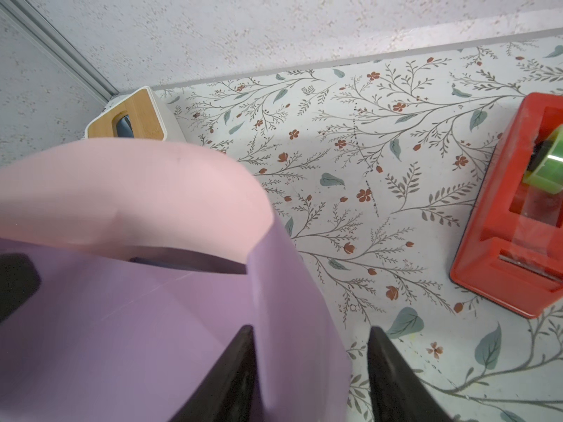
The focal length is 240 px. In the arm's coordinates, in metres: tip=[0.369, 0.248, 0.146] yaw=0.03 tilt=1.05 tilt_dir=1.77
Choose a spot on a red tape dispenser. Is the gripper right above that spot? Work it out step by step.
Red tape dispenser: pixel (550, 161)
Where the gripper would land: (357, 354)
Offset right in the image ≈ 0.150 m
Offset up in the image ≈ 0.104 m
Image right, in the arm's axes = (cos(yaw), sin(yaw)) = (cos(0.03), sin(0.03)) = (1.000, 0.030)
Image up, in the arm's axes = (-sin(yaw), cos(yaw)) = (-0.030, 1.000)
Move = offset right · image right + offset up · image up = 0.150 · (1.000, 0.030) + 0.104 · (-0.030, 1.000) = (0.147, 0.108) m
New position = tip + move = (0.369, 0.248) + (0.147, 0.108) = (0.516, 0.356) m
Distance to move = √(0.147² + 0.108²) = 0.182 m
Lined up (within 0.02 m)? 0.182 ≥ 0.02, so no
